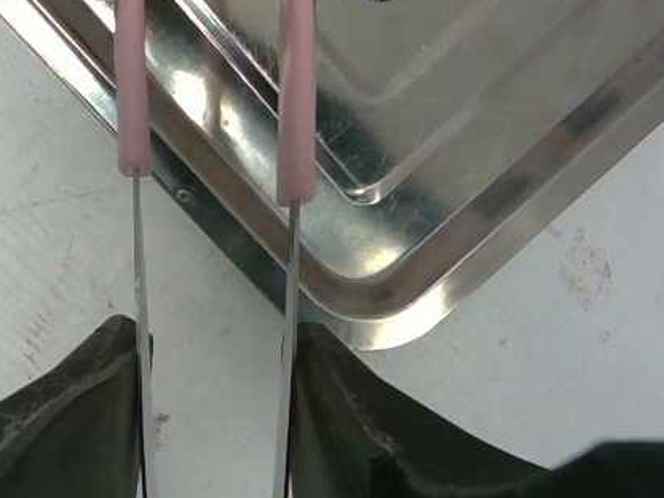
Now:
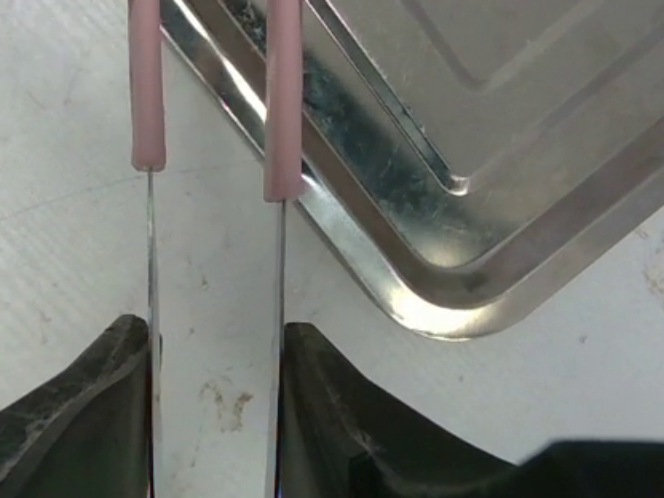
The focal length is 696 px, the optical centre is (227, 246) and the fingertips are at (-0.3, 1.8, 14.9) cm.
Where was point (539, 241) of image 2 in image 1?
[450, 246]
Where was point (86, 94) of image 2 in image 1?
out of view
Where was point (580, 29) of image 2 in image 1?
[475, 32]
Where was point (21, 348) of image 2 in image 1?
out of view
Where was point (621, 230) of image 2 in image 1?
[532, 230]
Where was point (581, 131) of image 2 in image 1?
[485, 134]
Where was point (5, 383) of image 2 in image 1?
out of view
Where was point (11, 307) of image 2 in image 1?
out of view
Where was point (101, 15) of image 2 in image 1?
out of view
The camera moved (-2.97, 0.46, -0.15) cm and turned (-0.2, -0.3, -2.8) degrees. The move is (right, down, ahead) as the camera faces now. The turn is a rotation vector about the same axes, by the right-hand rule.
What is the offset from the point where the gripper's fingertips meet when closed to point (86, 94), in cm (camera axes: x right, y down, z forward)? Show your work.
Same point in image 1: out of view, so can't triangulate
Depth by eye ≈ 20.6 cm
Right of the camera = (x - centre x) × depth / focal length = (86 - 227) × 20.6 / 696 = -4.2 cm
Down from the camera = (y - centre y) × depth / focal length = (94 - 246) × 20.6 / 696 = -4.5 cm
From the fingertips = (right, down, depth) - fingertips = (-4.2, -4.5, 20.6) - (-0.3, 1.8, 14.9) = (-3.9, -6.3, 5.7) cm
Between the fingers? no
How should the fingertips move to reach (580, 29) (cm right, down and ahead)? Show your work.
Same point in image 1: (475, 32)
Lens distortion: small
With the camera's turn undone = (475, 32) rotated by (0.2, 0.3, 2.8) degrees = (490, 41)
Disparity in x = 490 - 580 = -90 px
Pixels from centre = 490 - 227 = 263 px
Depth = (focal length × move right - pixels from centre × move ahead) / disparity = (696 × (-2.97) - 263 × (-0.15)) / (-90) = (-2067.12 - (-39.45)) / (-90) = -2027.67 / (-90) = 22.5 cm
Right of the camera = (x - centre x) × depth / focal length = (580 - 227) × 22.5 / 696 = 11.4 cm
Down from the camera = (y - centre y) × depth / focal length = (29 - 246) × 22.5 / 696 = -7.0 cm
From the fingertips = (right, down, depth) - fingertips = (11.4, -7.0, 22.5) - (-0.3, 1.8, 14.9) = (11.7, -8.8, 7.6) cm
Between the fingers? no
